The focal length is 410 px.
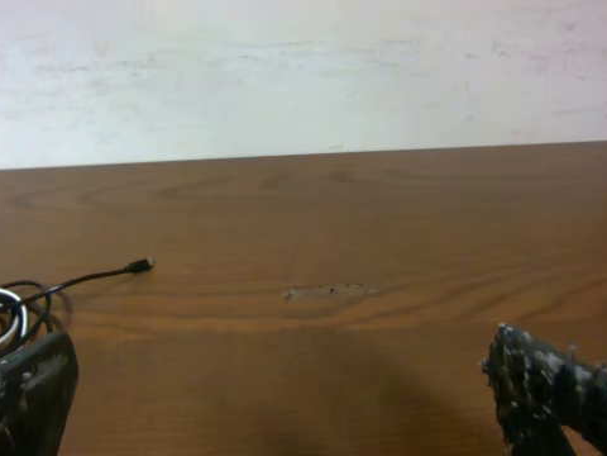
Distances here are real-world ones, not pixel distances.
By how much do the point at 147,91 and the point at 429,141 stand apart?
1.364ft

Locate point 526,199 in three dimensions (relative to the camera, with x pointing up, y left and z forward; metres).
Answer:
(0.034, -0.262, 0.500)

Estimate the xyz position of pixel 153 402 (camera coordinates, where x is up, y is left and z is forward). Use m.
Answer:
(-0.118, 0.102, 0.271)

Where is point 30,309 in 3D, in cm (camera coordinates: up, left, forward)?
(-7.1, 23.9, 34.1)

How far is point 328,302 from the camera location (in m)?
0.354

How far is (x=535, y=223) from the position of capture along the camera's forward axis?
0.455m

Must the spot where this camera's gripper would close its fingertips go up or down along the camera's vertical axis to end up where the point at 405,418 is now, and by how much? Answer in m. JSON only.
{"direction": "down", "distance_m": 0.086}

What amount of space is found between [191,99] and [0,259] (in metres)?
0.310

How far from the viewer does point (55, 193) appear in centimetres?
52.8

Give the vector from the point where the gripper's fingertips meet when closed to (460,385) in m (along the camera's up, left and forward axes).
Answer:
(-0.072, -0.113, 0.191)

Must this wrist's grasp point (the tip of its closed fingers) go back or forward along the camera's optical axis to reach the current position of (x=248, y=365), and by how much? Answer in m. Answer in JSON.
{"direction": "forward", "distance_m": 0.204}

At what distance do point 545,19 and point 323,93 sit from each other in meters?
0.299

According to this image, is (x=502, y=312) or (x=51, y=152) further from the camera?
(x=51, y=152)

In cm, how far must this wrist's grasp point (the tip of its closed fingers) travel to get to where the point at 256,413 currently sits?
19.4

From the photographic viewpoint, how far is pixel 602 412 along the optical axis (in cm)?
6.7

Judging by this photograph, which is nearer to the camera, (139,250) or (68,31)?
(139,250)

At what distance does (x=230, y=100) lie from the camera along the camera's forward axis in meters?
0.571

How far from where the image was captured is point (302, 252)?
1.354 feet

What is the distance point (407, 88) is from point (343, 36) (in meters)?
0.117

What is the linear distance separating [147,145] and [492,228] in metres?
0.472

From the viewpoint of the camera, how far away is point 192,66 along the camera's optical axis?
542 mm

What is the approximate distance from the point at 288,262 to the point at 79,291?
0.197 m

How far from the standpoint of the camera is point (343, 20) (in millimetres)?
529

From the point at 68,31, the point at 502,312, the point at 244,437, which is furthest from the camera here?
the point at 68,31

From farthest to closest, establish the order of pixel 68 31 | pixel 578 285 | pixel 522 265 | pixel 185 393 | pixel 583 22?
pixel 583 22, pixel 68 31, pixel 522 265, pixel 578 285, pixel 185 393

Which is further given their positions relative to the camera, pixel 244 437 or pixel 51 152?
pixel 51 152

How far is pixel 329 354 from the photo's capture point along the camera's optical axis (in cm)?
30.7
